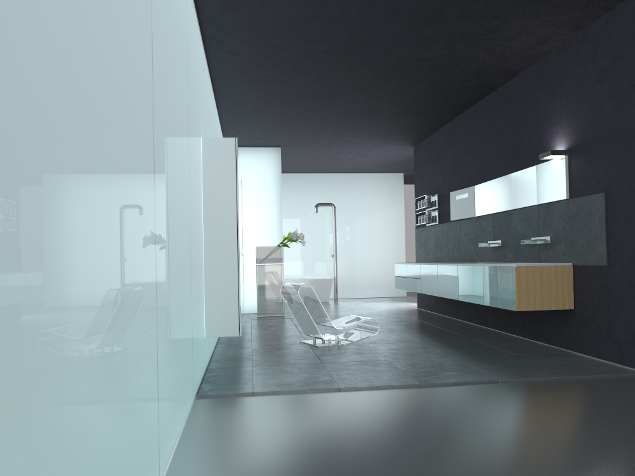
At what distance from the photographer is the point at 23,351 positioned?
1243mm

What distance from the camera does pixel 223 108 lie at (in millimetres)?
9562

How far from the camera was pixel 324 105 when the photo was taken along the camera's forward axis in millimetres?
9530

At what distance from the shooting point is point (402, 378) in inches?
217

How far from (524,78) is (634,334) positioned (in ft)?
12.9

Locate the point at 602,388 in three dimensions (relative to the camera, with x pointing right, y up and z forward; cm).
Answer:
(256, -135, 501)

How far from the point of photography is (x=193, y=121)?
5.34m

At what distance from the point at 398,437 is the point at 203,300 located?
298 centimetres

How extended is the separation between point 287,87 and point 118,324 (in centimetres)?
686

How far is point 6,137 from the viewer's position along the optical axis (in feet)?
3.90

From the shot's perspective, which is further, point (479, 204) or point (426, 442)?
point (479, 204)

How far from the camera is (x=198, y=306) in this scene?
5.45 m

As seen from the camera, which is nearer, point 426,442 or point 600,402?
point 426,442

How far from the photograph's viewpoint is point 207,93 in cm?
745

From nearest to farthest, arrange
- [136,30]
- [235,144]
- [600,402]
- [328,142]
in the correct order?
[136,30] → [600,402] → [235,144] → [328,142]

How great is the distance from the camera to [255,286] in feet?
41.6

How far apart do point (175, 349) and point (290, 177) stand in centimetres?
1325

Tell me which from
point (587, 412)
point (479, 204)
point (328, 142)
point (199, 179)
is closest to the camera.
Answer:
point (587, 412)

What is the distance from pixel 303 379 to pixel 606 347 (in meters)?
3.37

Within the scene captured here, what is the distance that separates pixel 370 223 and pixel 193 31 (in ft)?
38.8

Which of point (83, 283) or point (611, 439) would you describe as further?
point (611, 439)

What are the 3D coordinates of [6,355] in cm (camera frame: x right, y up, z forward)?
(-64, -24, 116)

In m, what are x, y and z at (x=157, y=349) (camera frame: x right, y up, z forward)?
(-0.86, -0.60, 3.03)
